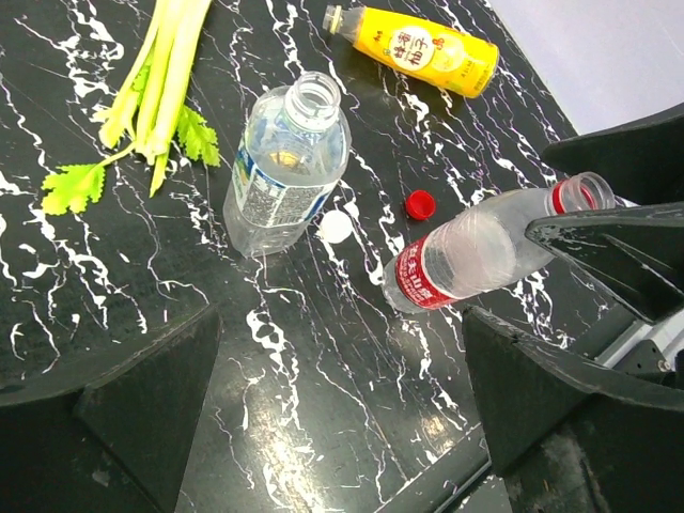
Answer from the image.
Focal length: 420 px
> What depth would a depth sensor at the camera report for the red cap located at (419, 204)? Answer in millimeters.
474 mm.
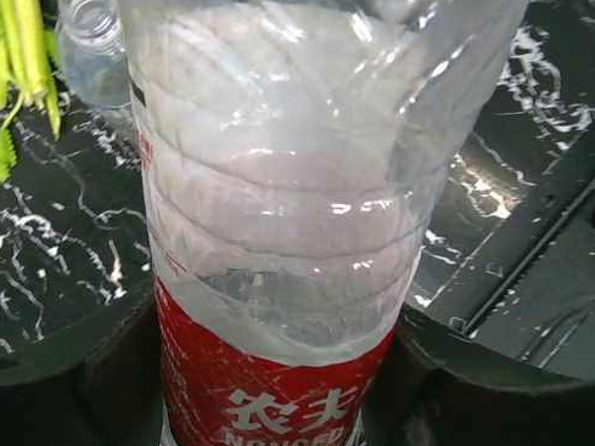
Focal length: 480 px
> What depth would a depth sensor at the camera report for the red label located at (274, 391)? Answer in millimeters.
83 mm.
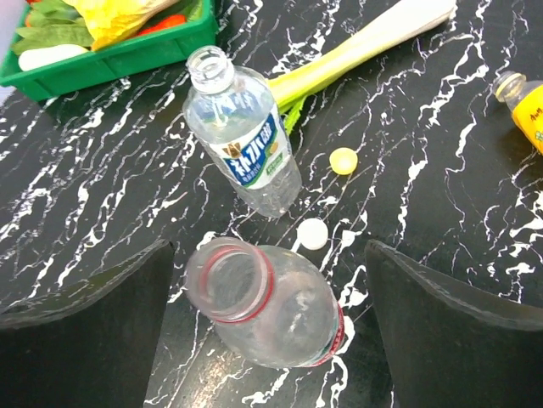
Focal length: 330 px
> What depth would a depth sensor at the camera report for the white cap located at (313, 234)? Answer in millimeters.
350 mm.
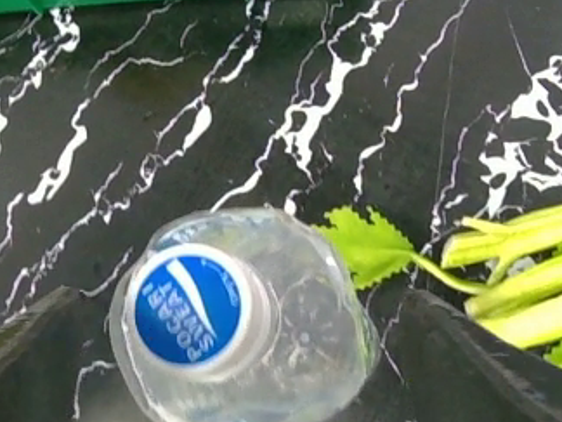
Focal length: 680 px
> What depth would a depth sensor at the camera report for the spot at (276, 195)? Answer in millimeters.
359 mm.
